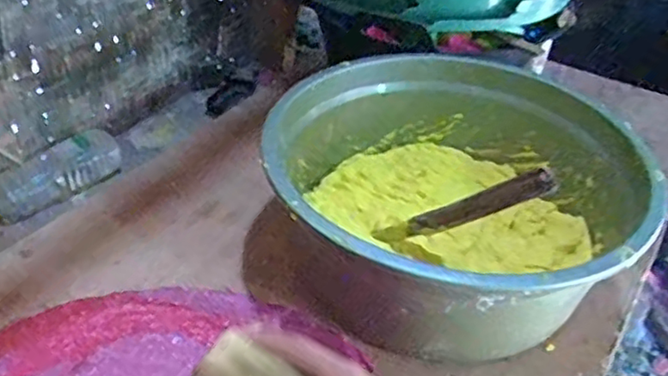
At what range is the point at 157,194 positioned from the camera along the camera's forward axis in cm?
90.7

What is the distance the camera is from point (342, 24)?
0.97 m

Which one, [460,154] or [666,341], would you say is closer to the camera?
[460,154]

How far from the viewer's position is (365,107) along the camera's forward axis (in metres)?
0.90

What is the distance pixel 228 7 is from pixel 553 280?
857 mm

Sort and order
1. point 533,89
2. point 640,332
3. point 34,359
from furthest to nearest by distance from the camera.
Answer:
point 640,332 → point 533,89 → point 34,359

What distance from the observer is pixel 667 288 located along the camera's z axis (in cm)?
211.6

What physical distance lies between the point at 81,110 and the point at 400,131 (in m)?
0.51

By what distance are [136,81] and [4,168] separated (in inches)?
10.60

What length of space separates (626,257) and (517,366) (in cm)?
18.3

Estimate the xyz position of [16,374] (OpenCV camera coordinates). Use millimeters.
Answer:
(-300, 177, 611)

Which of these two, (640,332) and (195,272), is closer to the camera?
(195,272)

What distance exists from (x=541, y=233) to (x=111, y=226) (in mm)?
537

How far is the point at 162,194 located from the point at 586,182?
0.56 meters

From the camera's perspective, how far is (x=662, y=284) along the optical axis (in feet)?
6.97

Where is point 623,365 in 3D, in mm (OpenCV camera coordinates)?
(826, 506, 1926)

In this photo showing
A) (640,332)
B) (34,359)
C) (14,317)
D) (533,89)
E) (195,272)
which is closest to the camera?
(34,359)

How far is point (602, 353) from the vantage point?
0.75m

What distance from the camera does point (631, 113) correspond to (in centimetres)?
118.9

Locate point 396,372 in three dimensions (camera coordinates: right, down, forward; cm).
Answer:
(6.5, 19.0, 68.5)

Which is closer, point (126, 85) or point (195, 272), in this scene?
point (195, 272)

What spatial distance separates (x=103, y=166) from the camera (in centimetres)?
101.2

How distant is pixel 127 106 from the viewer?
1111 mm
